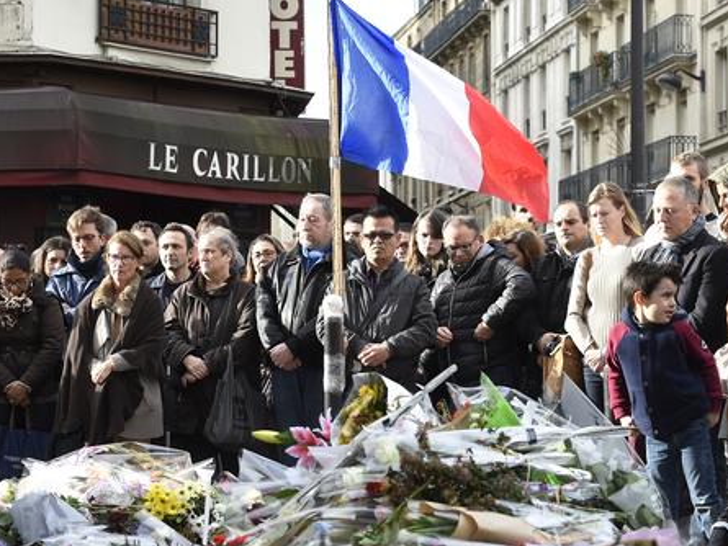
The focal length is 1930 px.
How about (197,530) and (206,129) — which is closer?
(197,530)

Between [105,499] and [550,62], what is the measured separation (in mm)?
57619

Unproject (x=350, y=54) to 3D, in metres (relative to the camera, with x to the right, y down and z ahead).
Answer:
(-0.08, -1.41, 12.48)

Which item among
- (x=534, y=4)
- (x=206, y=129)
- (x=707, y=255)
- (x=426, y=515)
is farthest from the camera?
(x=534, y=4)

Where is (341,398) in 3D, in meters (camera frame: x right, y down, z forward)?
(-0.12, 0.68, 10.56)

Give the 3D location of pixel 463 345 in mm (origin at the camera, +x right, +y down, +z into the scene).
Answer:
(624, 455, 12075)

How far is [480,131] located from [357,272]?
4.84 ft

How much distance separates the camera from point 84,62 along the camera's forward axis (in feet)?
79.5

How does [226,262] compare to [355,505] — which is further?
[226,262]

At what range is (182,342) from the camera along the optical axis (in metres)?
12.3

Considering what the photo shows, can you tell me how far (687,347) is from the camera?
9.62 m

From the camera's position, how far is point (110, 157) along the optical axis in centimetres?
2371

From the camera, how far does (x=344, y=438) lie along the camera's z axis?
6259 mm

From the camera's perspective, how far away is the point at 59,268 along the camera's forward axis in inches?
543

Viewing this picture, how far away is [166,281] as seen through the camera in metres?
13.0

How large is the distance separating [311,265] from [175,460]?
4.56 metres

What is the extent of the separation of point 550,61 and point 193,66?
128ft

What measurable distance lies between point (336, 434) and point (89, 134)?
57.8 feet

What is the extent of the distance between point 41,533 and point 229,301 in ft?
19.3

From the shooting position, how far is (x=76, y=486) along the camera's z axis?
23.5 ft

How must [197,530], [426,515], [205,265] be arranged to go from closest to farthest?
[426,515]
[197,530]
[205,265]

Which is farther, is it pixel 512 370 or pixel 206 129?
pixel 206 129

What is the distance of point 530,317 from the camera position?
474 inches
